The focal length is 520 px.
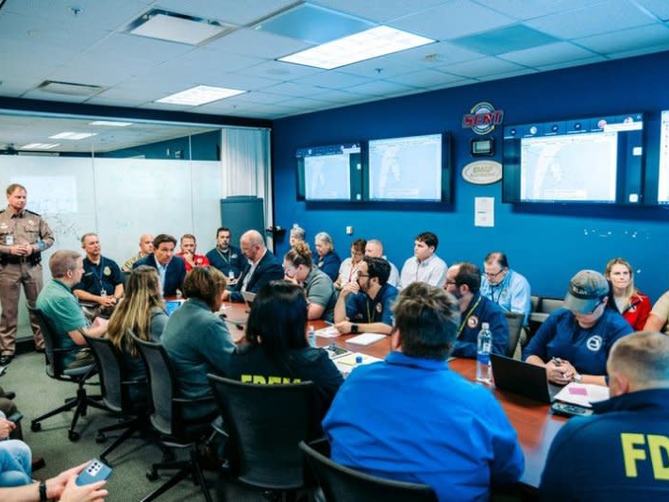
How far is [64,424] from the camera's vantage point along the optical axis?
403 cm

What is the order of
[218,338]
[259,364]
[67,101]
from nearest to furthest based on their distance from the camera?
[259,364], [218,338], [67,101]

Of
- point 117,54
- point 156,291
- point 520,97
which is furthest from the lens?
point 520,97

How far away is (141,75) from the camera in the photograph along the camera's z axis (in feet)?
15.6

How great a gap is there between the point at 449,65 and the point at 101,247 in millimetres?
4707

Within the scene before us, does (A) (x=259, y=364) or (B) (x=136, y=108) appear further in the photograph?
(B) (x=136, y=108)

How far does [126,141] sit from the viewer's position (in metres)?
9.56

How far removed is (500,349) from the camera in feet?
9.95

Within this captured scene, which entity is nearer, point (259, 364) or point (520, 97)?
point (259, 364)

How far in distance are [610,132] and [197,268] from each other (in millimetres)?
3587

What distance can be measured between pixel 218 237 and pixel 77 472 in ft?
15.2

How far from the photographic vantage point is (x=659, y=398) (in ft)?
4.29

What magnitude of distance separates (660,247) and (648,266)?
180mm

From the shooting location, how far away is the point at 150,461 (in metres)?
3.39

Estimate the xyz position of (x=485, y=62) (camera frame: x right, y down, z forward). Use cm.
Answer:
(131, -163, 445)

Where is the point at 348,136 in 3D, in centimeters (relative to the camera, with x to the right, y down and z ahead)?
(19, -149, 674)

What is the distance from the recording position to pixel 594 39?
3744 millimetres

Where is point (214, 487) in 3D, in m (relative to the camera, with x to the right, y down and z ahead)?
(-0.69, 1.37, 3.03)

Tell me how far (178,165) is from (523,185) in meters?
4.64

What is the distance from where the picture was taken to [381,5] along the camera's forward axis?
3.05 metres

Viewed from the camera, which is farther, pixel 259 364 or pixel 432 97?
pixel 432 97

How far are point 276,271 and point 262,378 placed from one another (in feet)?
8.36

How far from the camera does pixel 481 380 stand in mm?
2499
